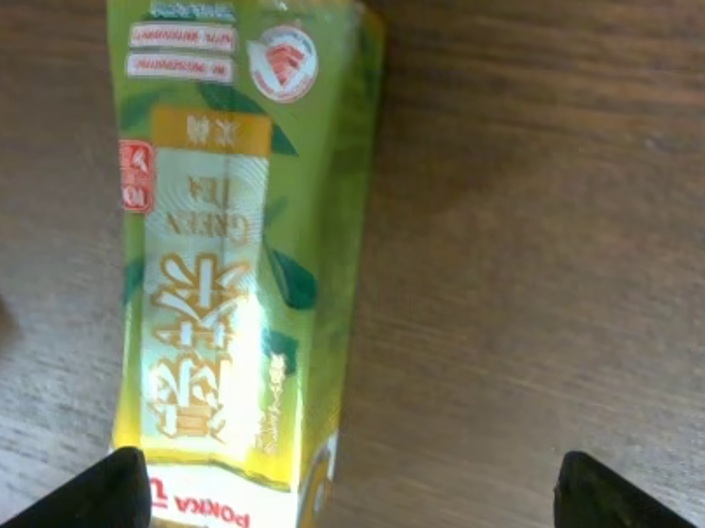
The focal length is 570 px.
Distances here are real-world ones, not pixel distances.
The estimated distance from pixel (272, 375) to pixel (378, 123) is 72 millimetres.
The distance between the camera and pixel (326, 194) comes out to 121 millimetres.
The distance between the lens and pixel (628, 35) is 134 millimetres.
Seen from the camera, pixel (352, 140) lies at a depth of 133 millimetres.
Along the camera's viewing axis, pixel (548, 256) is 146 millimetres out.
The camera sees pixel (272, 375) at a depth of 124 millimetres.
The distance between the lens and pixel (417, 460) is 165 millimetres.
